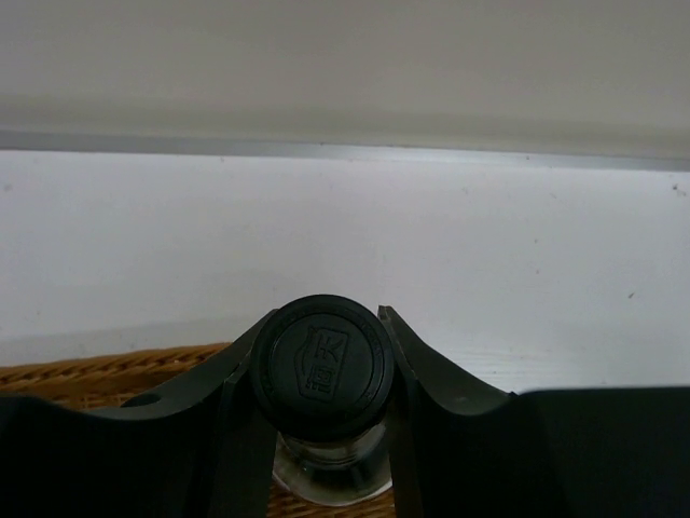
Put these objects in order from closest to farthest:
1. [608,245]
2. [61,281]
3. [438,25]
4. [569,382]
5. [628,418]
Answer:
[628,418]
[438,25]
[569,382]
[61,281]
[608,245]

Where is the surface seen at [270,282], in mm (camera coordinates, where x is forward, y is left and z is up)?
(386, 70, -18)

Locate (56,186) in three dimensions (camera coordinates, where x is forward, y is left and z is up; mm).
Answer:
(422, 292, 77)

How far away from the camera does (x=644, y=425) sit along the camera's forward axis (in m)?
0.032

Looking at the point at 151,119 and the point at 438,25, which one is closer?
the point at 438,25

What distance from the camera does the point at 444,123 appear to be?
0.436 metres

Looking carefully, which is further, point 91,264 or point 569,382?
point 91,264

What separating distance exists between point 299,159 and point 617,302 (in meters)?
0.336

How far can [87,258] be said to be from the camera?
1.285 feet

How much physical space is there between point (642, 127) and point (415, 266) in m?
0.277

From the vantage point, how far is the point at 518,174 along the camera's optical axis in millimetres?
440

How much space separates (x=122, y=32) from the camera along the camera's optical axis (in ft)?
1.137

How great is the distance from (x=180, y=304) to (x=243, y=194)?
0.123m

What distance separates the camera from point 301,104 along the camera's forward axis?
41.8cm

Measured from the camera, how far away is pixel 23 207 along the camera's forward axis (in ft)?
1.350

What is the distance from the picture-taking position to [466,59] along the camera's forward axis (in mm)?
359

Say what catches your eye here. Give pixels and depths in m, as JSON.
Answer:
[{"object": "bottle", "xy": [325, 372], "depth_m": 0.094}]

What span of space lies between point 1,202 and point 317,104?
326 mm
